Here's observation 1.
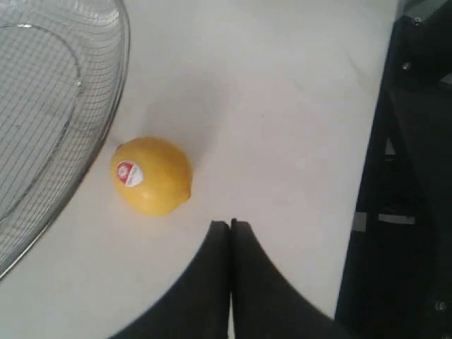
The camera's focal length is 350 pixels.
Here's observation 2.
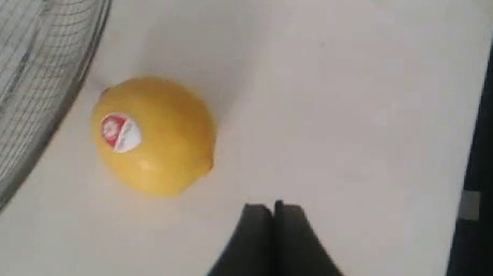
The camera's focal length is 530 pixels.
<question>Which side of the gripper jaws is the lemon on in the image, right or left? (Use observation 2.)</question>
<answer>left</answer>
